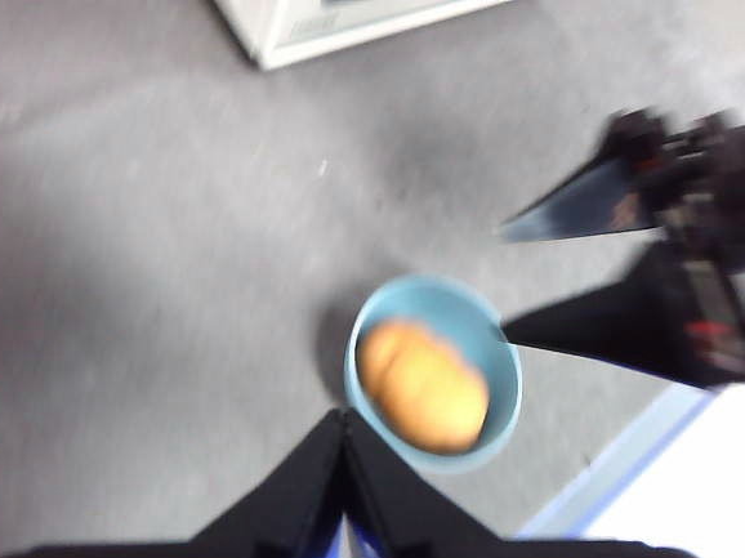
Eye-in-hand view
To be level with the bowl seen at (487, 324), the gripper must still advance 26 centimetres.
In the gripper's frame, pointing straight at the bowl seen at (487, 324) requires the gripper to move down.
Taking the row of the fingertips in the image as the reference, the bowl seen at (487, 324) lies above it.
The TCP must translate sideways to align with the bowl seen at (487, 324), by 10 centimetres right.
